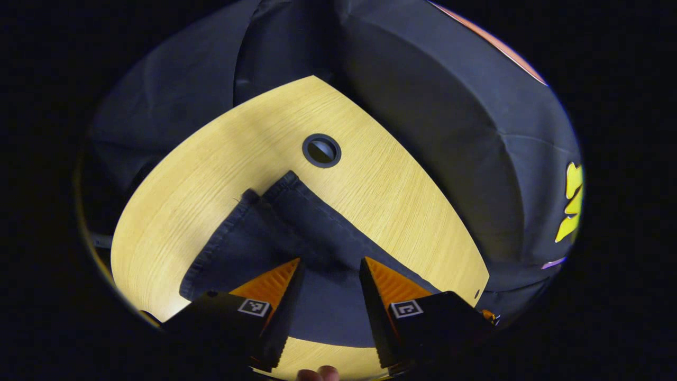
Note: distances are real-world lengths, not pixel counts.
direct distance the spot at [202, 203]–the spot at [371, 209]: 23 centimetres.
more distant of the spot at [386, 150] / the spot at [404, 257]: The spot at [386, 150].
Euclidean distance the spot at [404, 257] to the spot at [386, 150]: 23 centimetres.
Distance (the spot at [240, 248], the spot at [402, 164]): 32 centimetres.
